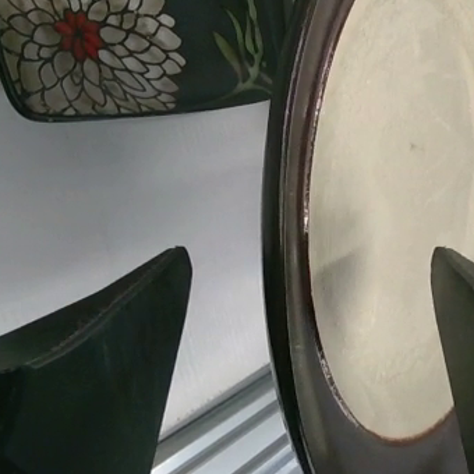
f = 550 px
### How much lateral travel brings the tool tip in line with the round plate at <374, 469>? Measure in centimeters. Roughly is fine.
right by 2cm

